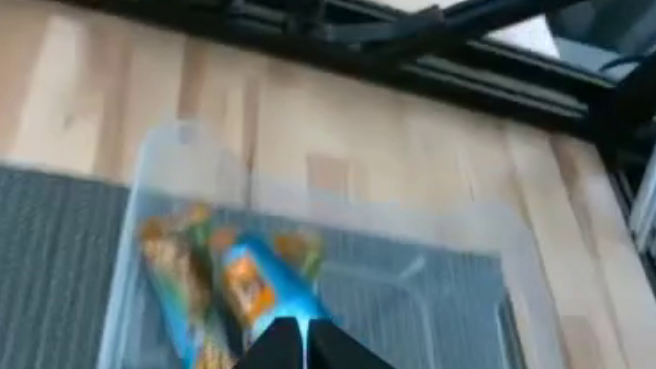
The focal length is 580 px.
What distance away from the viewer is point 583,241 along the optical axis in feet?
1.490

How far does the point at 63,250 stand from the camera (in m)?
0.276

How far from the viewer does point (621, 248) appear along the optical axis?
469 mm

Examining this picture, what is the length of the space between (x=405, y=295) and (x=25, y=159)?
0.231 metres

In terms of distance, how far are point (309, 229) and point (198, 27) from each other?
0.164 meters

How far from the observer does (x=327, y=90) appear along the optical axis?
1.417 ft

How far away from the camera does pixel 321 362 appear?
0.085m

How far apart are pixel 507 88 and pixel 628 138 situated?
120mm

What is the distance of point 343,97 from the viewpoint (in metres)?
0.436

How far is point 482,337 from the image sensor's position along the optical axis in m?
0.358

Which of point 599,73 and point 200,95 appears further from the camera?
point 599,73

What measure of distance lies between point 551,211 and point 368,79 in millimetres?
170

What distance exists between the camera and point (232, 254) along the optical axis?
263mm

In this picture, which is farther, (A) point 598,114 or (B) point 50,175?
(A) point 598,114

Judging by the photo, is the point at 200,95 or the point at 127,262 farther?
the point at 200,95

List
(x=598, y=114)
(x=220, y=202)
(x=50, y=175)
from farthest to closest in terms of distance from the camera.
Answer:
(x=598, y=114) → (x=220, y=202) → (x=50, y=175)

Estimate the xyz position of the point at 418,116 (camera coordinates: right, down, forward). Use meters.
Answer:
(0.066, -0.050, 0.458)

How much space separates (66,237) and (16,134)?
0.230ft

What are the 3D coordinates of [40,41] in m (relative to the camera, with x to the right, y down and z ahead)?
(-0.178, -0.089, 0.346)

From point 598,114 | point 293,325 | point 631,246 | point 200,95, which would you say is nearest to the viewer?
point 293,325

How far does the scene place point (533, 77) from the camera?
53.9 cm

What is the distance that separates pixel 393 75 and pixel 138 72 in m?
0.193

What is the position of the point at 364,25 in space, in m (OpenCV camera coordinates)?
(0.024, -0.113, 0.433)
